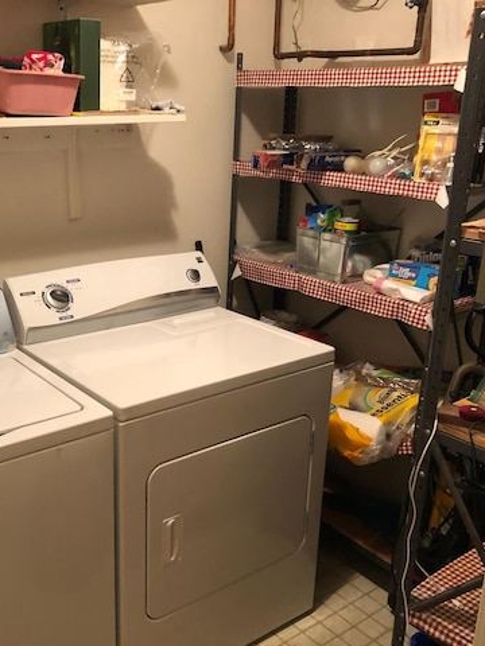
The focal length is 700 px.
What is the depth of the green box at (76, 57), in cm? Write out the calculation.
Endpoints: (76, 18), (76, 111)
Actual size ≈ 26.1 cm
Size in pixels = 111 - 18 = 93 px
Distance from the camera = focal length · actual size / size in pixels = 700 · 26.1 / 93 = 196.5 cm
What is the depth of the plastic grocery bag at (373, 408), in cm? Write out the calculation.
Endpoints: (367, 363), (367, 464)
Actual size ≈ 30.8 cm
Size in pixels = 464 - 363 = 101 px
Distance from the camera = focal length · actual size / size in pixels = 700 · 30.8 / 101 = 213.5 cm
